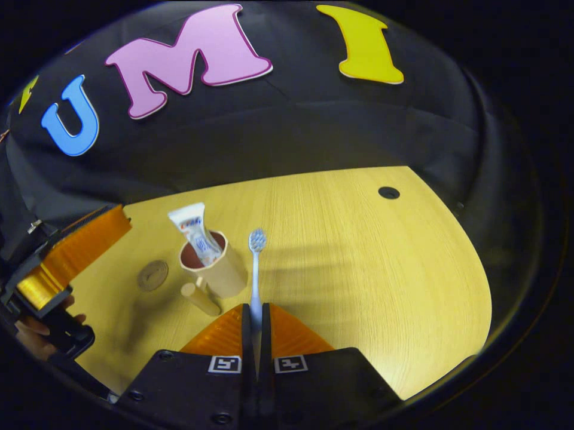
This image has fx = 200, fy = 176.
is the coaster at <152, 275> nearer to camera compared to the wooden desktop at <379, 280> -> no
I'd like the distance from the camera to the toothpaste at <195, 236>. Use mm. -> 232
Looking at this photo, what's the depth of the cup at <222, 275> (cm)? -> 24.8
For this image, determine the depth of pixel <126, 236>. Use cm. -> 46.9
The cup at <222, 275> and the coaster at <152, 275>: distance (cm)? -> 23.2
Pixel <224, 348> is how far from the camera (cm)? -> 7.2
